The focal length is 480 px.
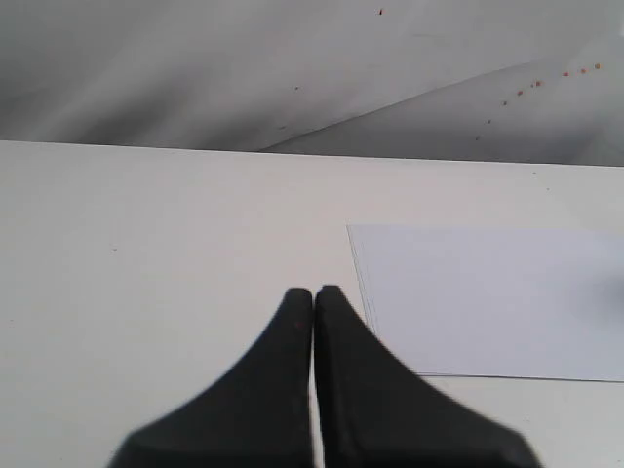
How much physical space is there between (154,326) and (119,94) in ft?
1.58

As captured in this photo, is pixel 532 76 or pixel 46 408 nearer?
pixel 46 408

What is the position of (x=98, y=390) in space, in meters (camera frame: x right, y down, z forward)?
(-0.146, 0.123, 0.335)

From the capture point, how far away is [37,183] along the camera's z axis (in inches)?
22.77

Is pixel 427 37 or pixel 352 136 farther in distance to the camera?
pixel 352 136

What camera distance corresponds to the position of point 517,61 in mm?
766

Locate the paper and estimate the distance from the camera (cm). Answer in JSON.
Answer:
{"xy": [487, 297], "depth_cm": 44.9}

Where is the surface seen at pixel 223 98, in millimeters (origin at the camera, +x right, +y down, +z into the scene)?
(-138, -180, 760)

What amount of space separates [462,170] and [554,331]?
324mm

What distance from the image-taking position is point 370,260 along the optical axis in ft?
1.60

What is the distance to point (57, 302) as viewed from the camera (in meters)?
0.41

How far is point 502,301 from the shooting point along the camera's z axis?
1.460ft

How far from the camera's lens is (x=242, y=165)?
0.66m

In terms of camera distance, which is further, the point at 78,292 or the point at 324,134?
the point at 324,134

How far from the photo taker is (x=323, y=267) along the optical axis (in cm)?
47.1

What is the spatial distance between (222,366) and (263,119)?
50.2 cm

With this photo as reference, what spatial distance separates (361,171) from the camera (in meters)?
0.67

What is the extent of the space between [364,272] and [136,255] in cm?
22.2
